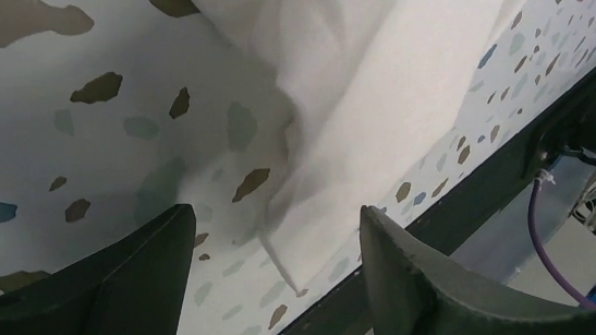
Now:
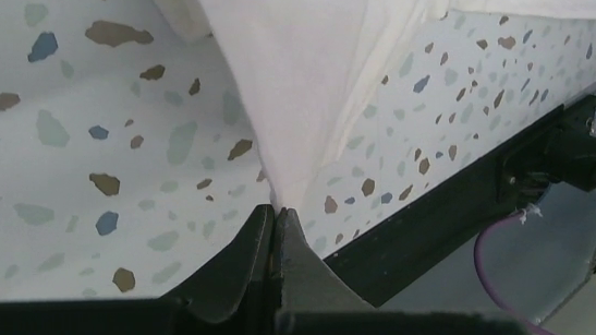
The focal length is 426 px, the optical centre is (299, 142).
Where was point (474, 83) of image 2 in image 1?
[536, 48]
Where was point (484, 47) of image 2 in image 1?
[559, 1]
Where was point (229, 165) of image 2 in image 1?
[233, 208]
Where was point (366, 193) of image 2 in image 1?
[400, 199]
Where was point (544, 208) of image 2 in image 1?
[555, 176]
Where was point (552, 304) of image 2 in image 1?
[532, 254]
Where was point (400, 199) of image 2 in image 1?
[433, 196]
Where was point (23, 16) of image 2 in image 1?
out of view
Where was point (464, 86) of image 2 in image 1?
[526, 54]
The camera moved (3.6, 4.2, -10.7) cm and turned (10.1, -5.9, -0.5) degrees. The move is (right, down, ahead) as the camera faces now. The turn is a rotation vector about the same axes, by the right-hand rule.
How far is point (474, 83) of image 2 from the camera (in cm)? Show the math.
Match in image 1: (536, 48)
Lens distortion: small
Corrected for the turn = (536, 48) rotated by (-10.1, 5.9, 0.5) degrees = (591, 123)
Shift in x = 591 - 474 = 117 px
Pixels from centre = 591 - 299 = 292 px
Depth = (focal length × move right - pixels from centre × move ahead) / shift = (426 × 3.6 - 292 × (-10.7)) / 117 = (1533.6 - (-3124.4)) / 117 = 4658 / 117 = 39.8 cm
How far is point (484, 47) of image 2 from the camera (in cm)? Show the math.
Match in image 1: (559, 1)
Lens distortion: small
Corrected for the turn = (559, 1) rotated by (-10.1, 5.9, 0.5) degrees = (611, 76)
Shift in x = 611 - 484 = 127 px
Pixels from centre = 611 - 299 = 312 px
Depth = (focal length × move right - pixels from centre × move ahead) / shift = (426 × 3.6 - 312 × (-10.7)) / 127 = (1533.6 - (-3338.4)) / 127 = 4872 / 127 = 38.4 cm
